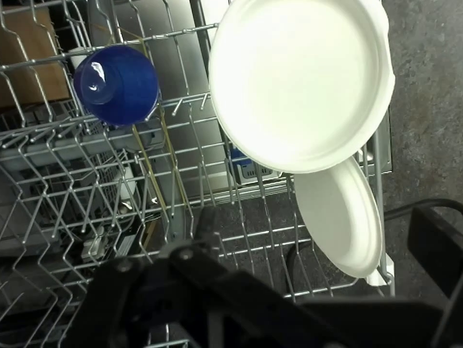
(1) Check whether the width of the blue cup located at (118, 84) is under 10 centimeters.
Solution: yes
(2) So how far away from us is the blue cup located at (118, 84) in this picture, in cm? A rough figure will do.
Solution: 34 centimeters
